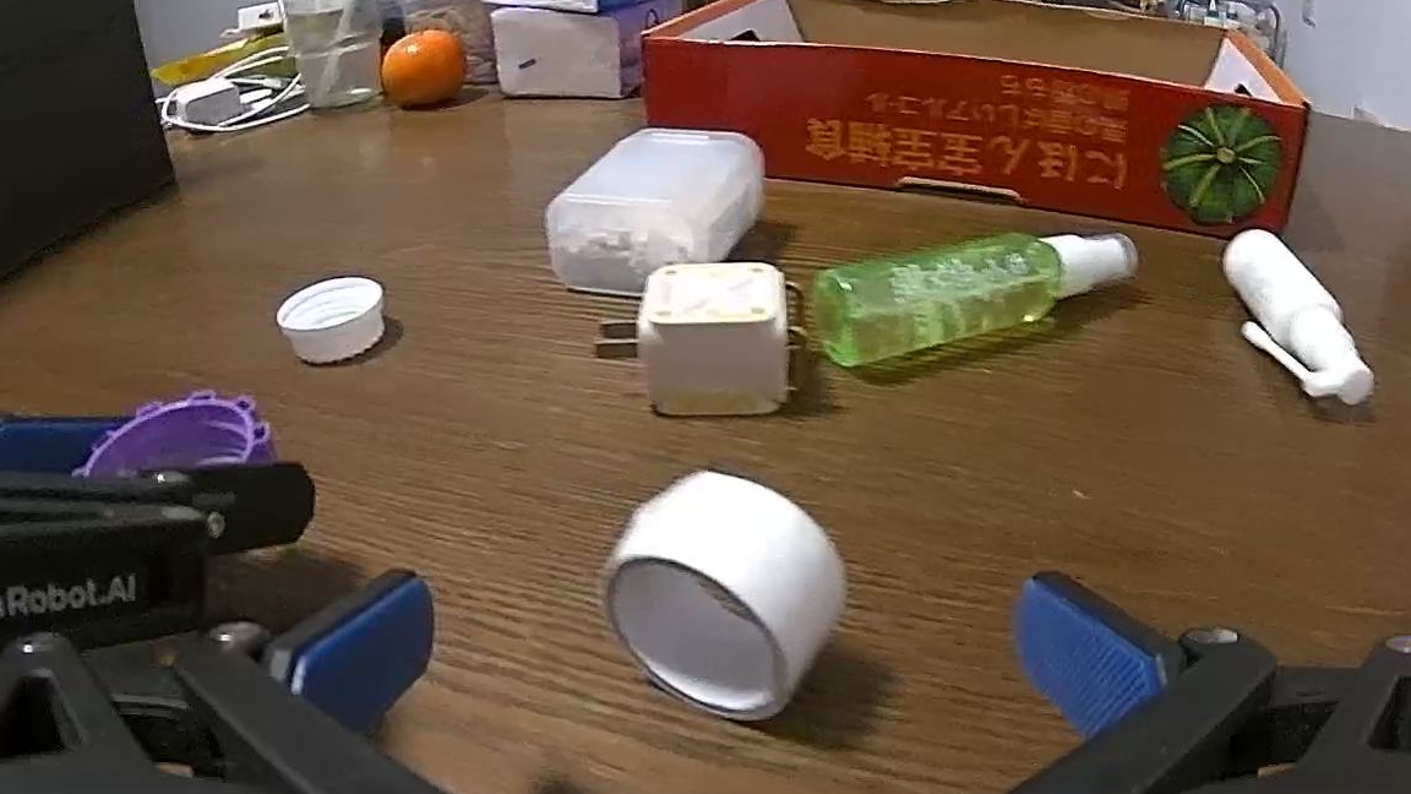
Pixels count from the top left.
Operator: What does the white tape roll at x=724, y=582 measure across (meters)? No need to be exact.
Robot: Maybe 0.04 meters.
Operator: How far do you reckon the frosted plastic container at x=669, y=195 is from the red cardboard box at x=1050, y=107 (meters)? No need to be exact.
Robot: 0.18 meters or so.
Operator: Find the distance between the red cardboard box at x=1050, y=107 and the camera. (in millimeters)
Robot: Depth: 380 millimeters.
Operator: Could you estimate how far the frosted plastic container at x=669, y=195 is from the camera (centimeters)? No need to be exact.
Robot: About 33 centimeters from the camera.
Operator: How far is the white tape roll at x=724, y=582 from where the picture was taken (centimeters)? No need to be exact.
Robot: It's roughly 16 centimeters from the lens.
